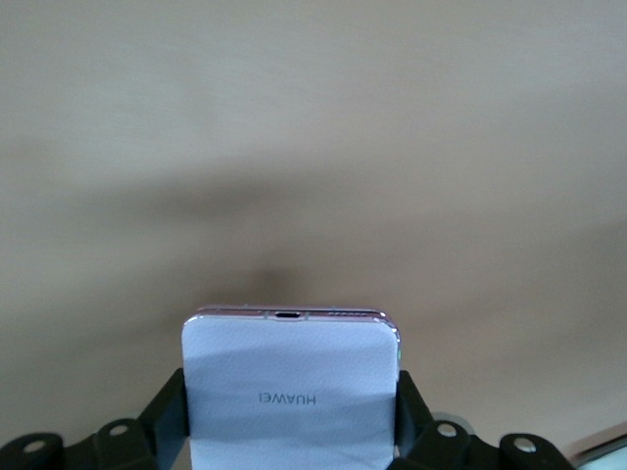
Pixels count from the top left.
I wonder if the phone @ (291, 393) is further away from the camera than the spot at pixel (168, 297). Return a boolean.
false
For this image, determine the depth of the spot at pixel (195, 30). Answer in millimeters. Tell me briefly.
212 mm.
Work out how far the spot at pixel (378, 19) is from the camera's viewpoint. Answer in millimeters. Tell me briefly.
235 mm, roughly.
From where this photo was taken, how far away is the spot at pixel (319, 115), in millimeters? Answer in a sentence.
It's 240 mm away.
